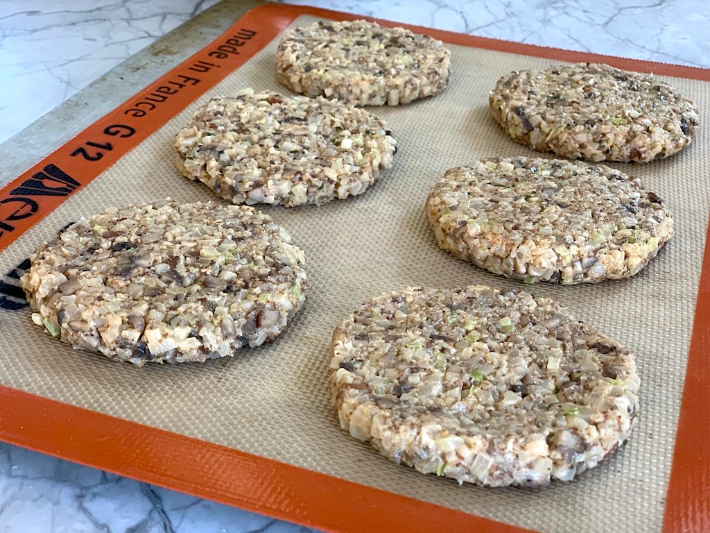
distance from point x=14, y=409 to the uncooked burger patty at x=482, y=384? (in m) A rough figure will do. Number only.
Answer: 0.15
How far away from the viewer does the uncooked burger patty at x=482, y=384 sit? (in m) A rough figure will do. Number only.
Answer: 0.39
How far is point x=170, y=352 from point x=258, y=391? (in m) A rough figure will do. Number only.
Answer: 0.03
Find the distance between point x=14, y=409 and the camera. (in m) A rough figure will do. Number only.
Answer: 0.39
